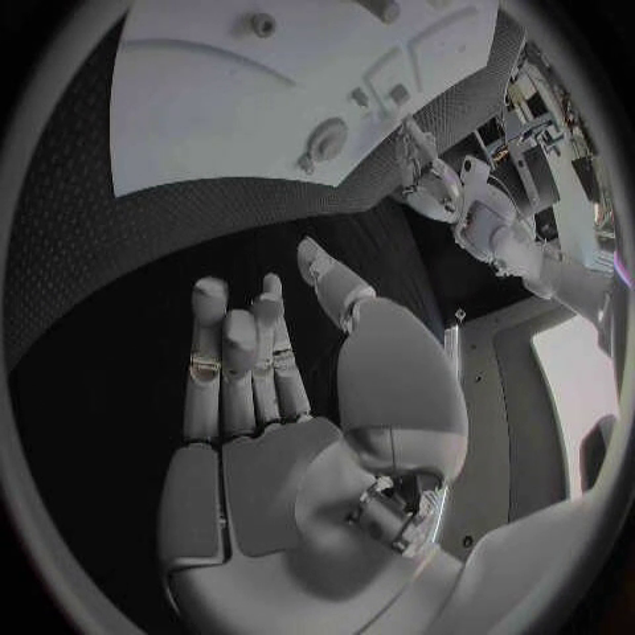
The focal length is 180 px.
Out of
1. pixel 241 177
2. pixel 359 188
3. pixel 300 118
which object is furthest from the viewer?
pixel 359 188

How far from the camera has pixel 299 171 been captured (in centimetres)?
24.6

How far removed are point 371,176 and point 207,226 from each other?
0.424 meters

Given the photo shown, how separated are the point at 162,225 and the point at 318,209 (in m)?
0.378

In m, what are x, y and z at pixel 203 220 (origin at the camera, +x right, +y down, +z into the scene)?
(-0.152, -0.108, 0.206)

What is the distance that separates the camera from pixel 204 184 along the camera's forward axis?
0.157 metres

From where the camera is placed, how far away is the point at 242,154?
0.155 m

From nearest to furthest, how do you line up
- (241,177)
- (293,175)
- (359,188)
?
(241,177), (293,175), (359,188)

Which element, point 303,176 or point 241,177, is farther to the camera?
point 303,176

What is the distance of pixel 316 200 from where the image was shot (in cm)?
39.1

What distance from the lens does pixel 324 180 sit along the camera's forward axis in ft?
1.038

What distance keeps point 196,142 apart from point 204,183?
52 millimetres

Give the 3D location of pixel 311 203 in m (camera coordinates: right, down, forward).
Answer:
(-0.003, -0.215, 0.387)

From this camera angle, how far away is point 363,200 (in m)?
0.587

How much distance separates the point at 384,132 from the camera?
24.5cm

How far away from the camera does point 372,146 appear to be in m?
0.273

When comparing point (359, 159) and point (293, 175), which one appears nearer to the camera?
point (293, 175)

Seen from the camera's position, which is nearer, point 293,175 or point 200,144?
point 200,144

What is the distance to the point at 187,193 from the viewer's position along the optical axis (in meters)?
0.150

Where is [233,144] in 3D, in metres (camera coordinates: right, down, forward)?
(-0.080, -0.138, 0.136)

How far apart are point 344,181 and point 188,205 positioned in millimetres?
342

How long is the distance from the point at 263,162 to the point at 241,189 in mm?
46

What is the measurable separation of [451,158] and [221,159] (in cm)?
169.9
